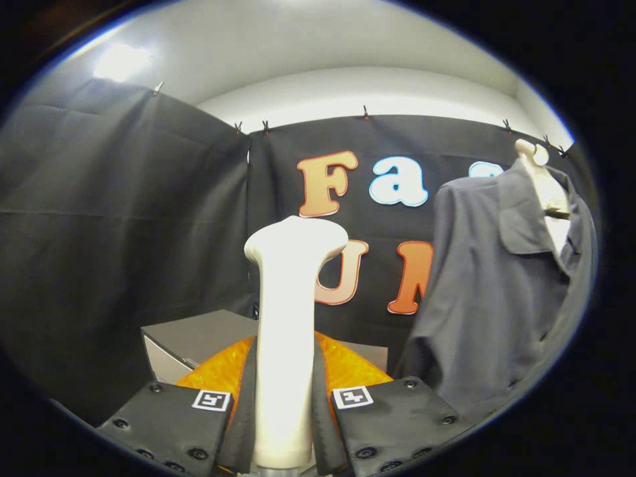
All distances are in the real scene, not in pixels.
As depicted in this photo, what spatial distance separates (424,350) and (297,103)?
1896mm

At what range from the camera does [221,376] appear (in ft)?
0.25

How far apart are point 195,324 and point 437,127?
1.33m

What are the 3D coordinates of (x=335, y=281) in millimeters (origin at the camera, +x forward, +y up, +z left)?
(866, -198, -75)

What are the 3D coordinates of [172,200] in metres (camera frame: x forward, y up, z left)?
(0.679, 0.176, 0.544)

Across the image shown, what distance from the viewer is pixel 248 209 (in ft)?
3.45

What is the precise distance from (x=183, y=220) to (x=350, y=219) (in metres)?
0.67

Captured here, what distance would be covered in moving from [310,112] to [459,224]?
1193 mm

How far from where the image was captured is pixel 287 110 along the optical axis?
4.780ft

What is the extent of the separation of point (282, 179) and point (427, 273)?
2.662ft

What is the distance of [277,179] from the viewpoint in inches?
40.98

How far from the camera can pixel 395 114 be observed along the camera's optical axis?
0.88 m

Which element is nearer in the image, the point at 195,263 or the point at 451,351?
the point at 451,351

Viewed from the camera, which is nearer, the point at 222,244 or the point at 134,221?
the point at 134,221

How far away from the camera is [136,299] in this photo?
0.51 metres

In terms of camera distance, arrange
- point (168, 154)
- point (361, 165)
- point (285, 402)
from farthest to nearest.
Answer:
point (361, 165) > point (168, 154) > point (285, 402)

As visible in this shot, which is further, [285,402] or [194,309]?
[194,309]

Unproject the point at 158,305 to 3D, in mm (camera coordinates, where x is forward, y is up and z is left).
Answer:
(595, -278, 568)

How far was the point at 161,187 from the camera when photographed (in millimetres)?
630

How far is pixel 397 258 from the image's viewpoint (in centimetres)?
79.4

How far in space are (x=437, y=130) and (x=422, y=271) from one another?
2.472ft

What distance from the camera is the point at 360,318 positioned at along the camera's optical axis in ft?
2.69

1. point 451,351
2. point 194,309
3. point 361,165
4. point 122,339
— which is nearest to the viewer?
point 451,351
